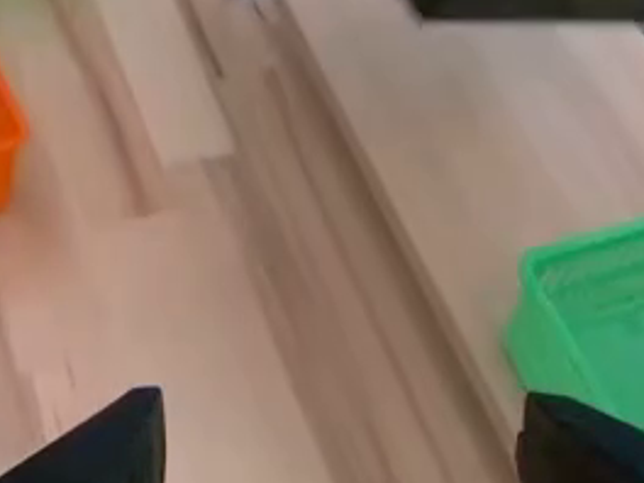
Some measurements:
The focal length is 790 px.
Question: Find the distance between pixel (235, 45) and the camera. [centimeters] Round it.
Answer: 46 cm

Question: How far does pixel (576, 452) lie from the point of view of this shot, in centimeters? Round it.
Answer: 9 cm

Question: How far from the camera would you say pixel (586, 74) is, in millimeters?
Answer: 434 mm

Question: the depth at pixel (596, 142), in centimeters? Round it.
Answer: 41 cm

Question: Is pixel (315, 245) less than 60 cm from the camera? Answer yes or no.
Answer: yes

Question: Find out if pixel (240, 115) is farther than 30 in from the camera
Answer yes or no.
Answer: no

